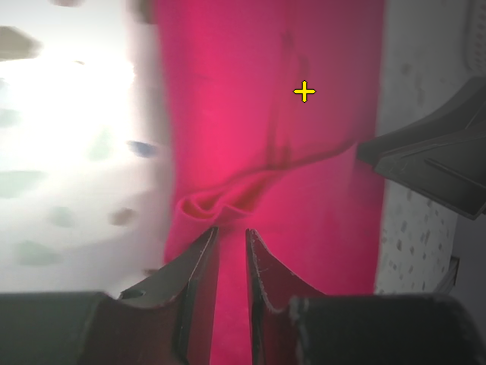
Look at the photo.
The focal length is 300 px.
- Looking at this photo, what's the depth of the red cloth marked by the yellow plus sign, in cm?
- 19.1 centimetres
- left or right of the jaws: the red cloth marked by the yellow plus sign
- Right
